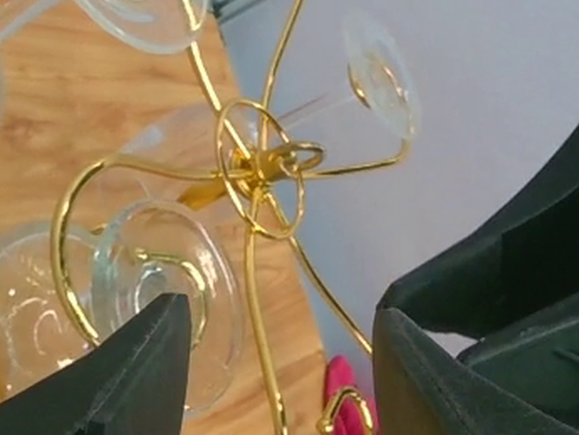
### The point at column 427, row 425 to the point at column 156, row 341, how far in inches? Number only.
1.8

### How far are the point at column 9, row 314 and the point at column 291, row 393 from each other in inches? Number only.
25.6

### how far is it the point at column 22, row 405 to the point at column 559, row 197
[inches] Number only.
8.2

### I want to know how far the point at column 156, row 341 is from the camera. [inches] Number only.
4.5

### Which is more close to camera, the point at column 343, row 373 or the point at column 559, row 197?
point at column 559, row 197

